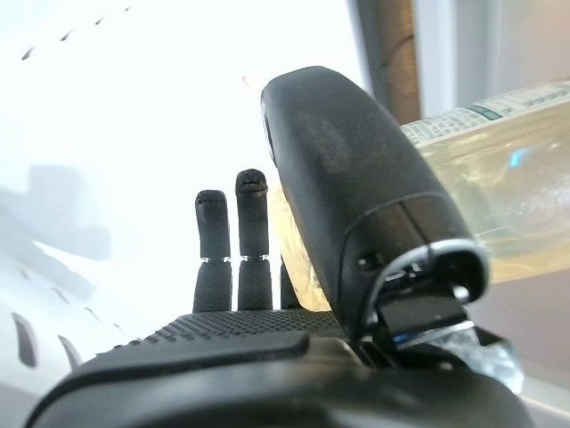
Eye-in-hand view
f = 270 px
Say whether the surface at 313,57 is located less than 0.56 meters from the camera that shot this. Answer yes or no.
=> Yes.
